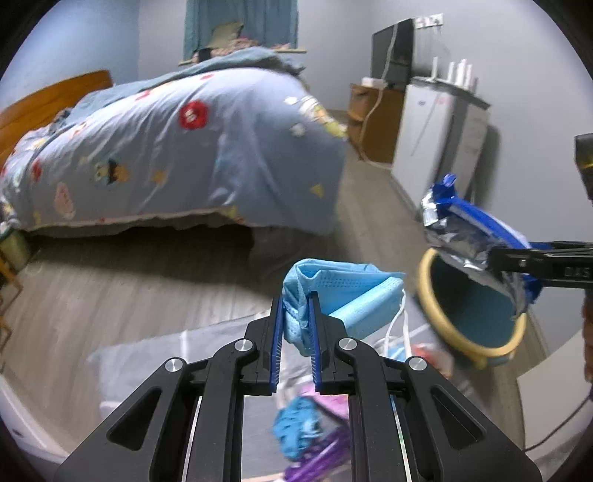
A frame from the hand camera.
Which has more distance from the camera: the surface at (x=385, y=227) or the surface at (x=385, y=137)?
surface at (x=385, y=137)
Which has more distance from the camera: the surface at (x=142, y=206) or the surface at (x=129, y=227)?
surface at (x=129, y=227)
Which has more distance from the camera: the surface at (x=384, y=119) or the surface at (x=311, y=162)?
surface at (x=384, y=119)
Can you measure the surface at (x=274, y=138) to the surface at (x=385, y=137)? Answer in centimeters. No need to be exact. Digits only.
111
